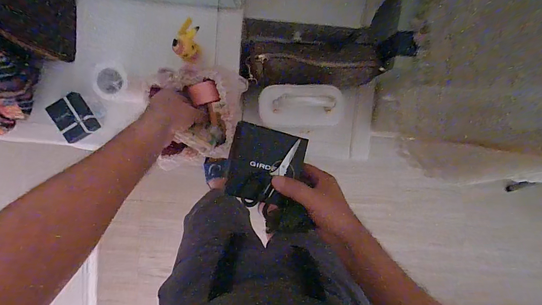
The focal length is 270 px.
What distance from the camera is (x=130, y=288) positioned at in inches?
58.02

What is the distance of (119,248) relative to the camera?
1447 millimetres

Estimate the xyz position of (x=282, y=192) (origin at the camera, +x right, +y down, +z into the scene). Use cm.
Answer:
(1.7, 5.7, 38.7)

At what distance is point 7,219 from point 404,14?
0.638 meters

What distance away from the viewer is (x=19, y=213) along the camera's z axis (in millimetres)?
250

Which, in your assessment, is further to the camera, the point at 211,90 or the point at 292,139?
the point at 211,90

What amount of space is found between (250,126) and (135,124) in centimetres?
15.5

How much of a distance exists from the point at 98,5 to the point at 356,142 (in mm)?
689

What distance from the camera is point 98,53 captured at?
0.554 metres

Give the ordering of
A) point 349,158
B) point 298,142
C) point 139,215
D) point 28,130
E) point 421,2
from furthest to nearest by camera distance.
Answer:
1. point 139,215
2. point 349,158
3. point 28,130
4. point 421,2
5. point 298,142

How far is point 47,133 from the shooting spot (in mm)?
555

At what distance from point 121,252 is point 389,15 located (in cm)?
160.2

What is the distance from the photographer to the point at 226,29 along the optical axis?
55.0 centimetres

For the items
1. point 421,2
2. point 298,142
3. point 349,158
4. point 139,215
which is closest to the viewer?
point 298,142

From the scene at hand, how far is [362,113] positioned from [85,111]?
2.125 feet

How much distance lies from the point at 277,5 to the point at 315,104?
236mm

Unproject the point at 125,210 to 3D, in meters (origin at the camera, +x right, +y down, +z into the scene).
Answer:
(-0.763, 0.304, 1.425)

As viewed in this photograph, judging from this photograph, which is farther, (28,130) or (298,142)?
(28,130)

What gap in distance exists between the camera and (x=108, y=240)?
1432mm

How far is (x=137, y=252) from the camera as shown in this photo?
1.468 meters

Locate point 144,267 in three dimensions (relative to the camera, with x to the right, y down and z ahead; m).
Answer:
(-0.687, 0.627, 1.474)

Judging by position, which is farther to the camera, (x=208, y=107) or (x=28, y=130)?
(x=28, y=130)

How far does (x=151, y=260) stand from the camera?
1.474 m
